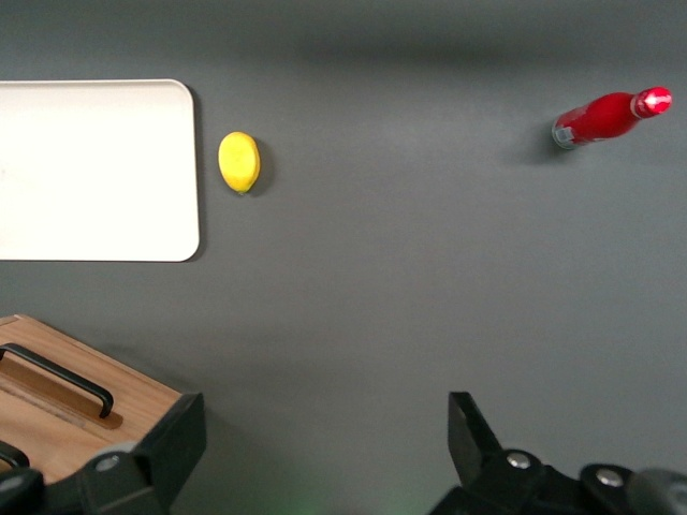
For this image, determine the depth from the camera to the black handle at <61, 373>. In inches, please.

approximately 21.2in

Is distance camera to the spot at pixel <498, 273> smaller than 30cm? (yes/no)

no

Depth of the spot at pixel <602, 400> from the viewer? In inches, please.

approximately 25.6in

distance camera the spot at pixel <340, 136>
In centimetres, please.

approximately 61.2cm

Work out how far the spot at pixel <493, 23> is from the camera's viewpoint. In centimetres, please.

approximately 58.2cm

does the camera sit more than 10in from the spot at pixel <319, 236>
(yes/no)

yes

